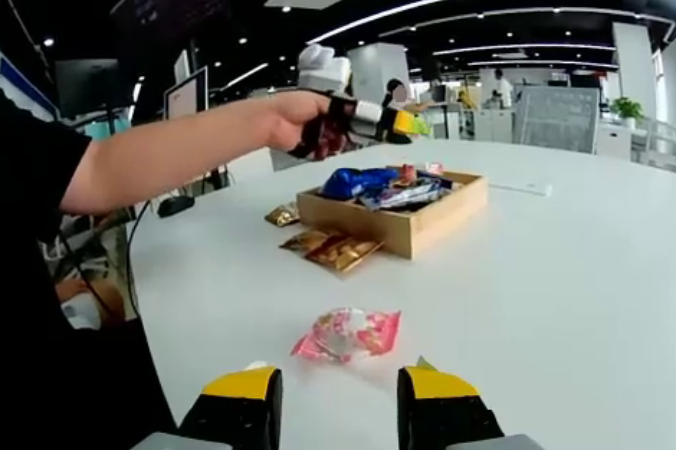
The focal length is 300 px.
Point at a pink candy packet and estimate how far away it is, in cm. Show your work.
Pixel: (343, 334)
Edge pixels: (343, 362), (349, 307)
Apparent size = √((349 − 343)² + (362 − 307)²) = 55 px
Actual size ≈ 3.7 cm
Distance = focal length × actual size ÷ apparent size = 300 × 3.7 ÷ 55 = 20.2 cm
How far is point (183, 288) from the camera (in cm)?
30.8
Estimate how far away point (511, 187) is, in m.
0.48
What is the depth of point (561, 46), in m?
3.93
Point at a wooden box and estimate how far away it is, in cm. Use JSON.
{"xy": [407, 233], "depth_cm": 29.9}
